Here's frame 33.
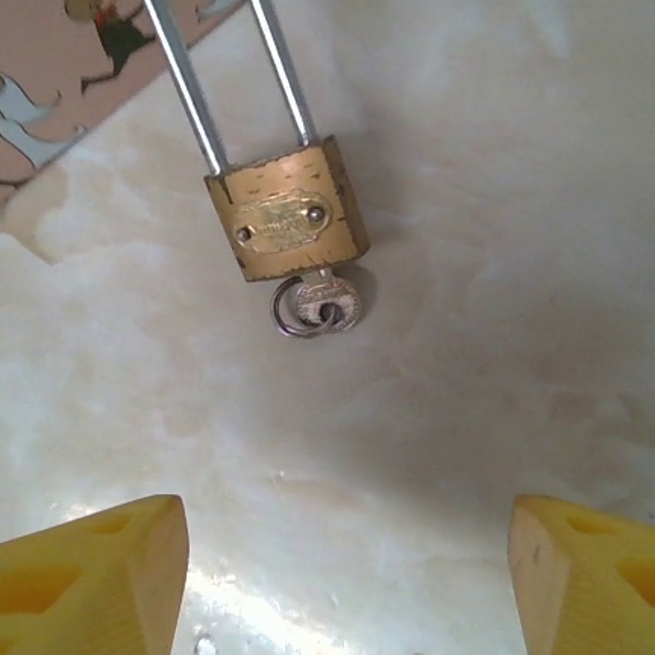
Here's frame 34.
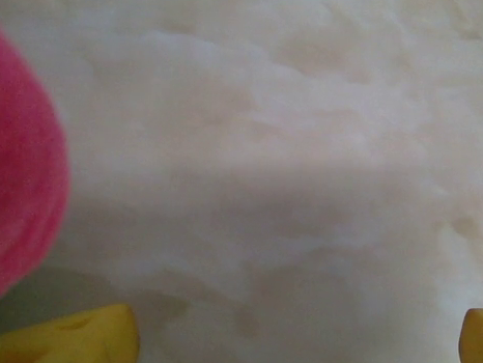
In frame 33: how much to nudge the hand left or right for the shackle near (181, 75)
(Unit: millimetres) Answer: My estimate is 29 mm to the left.
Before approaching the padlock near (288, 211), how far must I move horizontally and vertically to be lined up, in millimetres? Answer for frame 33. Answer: 12 mm to the left and 35 mm up, then it's aligned.
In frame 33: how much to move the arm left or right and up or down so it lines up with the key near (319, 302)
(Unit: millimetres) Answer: Needs 6 mm to the left and 13 mm up to point at the key near (319, 302).
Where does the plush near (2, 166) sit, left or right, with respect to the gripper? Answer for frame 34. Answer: I'm going with left.
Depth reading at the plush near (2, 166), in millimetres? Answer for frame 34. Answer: Looks like 91 mm.
